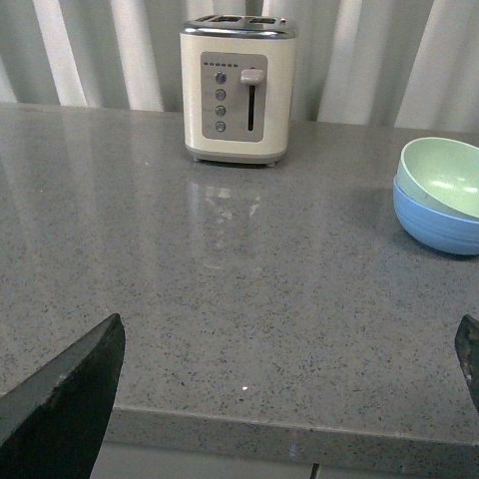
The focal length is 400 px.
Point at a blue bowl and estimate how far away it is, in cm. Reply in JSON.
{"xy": [454, 235], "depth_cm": 36.5}
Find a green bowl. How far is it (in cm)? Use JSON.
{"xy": [452, 177], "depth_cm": 45.1}
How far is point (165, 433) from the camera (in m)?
0.248
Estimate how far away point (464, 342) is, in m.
0.097
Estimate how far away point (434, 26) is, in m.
0.687
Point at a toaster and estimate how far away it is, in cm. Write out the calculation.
Position in the image: (237, 59)
Edges: (182, 85), (291, 92)
Size in pixels = √((291 − 182)² + (92 − 85)²) = 109 px
True size ≈ 14.1 cm
Distance = focal length × true size ÷ size in pixels = 400 × 14.1 ÷ 109 = 51.7 cm
